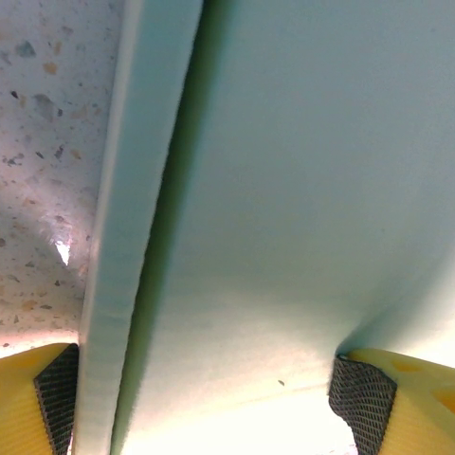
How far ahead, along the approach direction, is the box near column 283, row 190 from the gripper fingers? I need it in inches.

0.6 in

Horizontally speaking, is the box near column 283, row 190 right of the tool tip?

yes

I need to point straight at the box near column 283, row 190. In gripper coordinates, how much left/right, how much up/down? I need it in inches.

right 0.6 in; up 1.6 in

